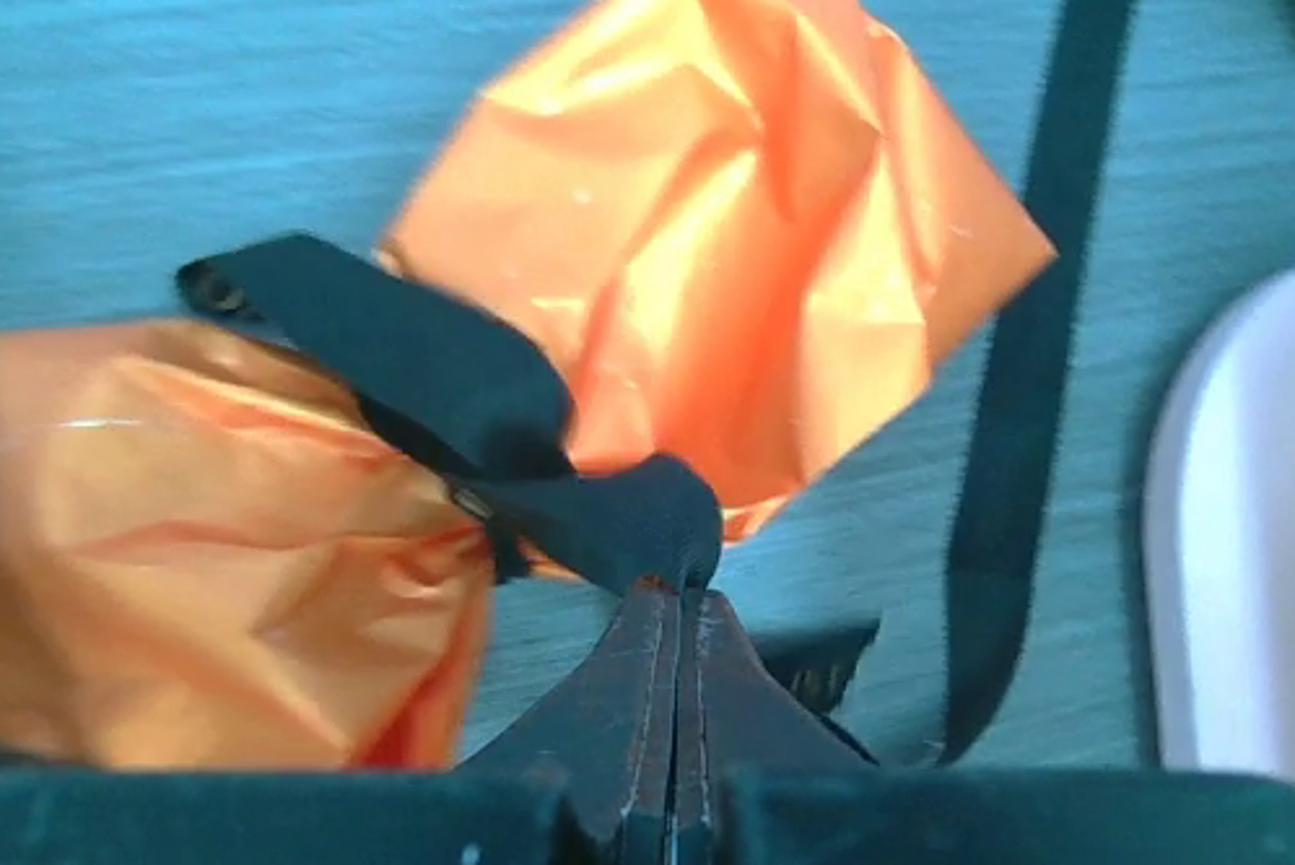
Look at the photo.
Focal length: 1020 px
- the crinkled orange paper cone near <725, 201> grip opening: 0.107 m.
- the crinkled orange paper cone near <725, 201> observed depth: 0.223 m.
